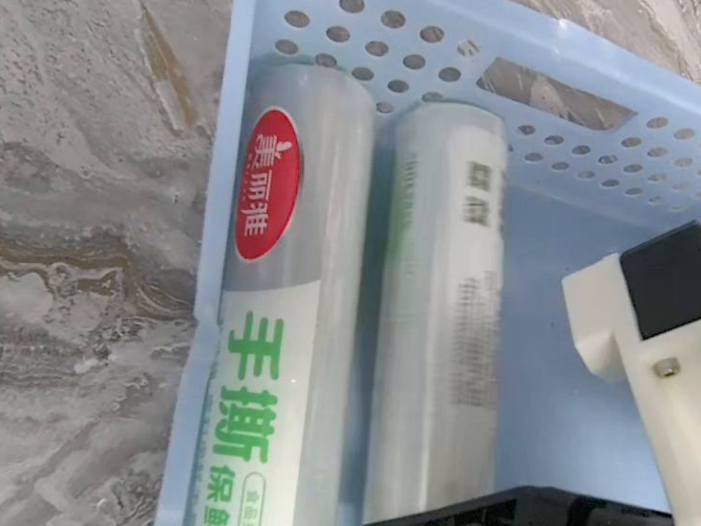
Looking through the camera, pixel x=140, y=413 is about 23.1cm away.
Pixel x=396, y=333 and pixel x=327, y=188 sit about 5.2cm from each other.
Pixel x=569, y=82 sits 24.0cm from the camera.
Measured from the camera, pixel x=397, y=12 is 22.1cm away.
